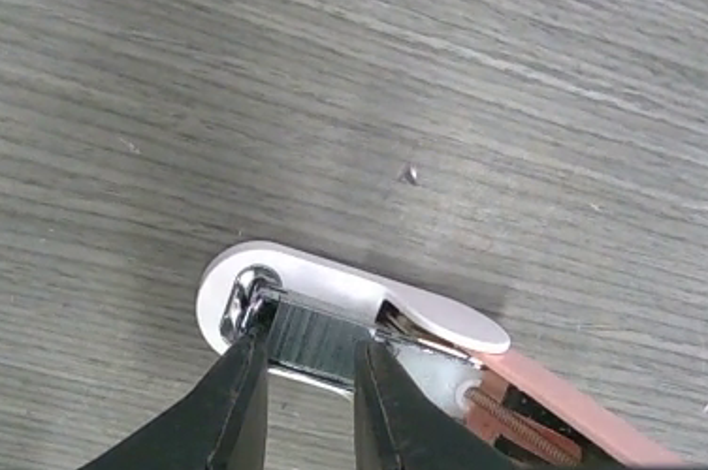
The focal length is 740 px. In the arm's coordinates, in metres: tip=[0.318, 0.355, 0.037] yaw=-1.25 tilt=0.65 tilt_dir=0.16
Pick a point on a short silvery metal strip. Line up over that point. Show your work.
Short silvery metal strip: at (315, 341)
Where the gripper would land: (304, 333)
Gap right in the image ≈ 0.003 m
Gap up in the image ≈ -0.002 m
Image right, in the arm's axes = (cos(yaw), sin(yaw)) = (cos(-1.25), sin(-1.25)) = (0.315, -0.949)
Image up, in the arm's axes = (-sin(yaw), cos(yaw)) = (0.949, 0.315)
Move = gap right · image right + gap up · image up = 0.003 · (0.315, -0.949) + (-0.002) · (0.949, 0.315) = (-0.001, -0.003) m
Target = tip + move = (0.318, 0.355) + (-0.001, -0.003) = (0.317, 0.352) m
Distance to move = √((-0.001)² + (-0.003)²) = 0.003 m
Lined up to begin with (within 0.02 m)? 0.003 < 0.02, so yes
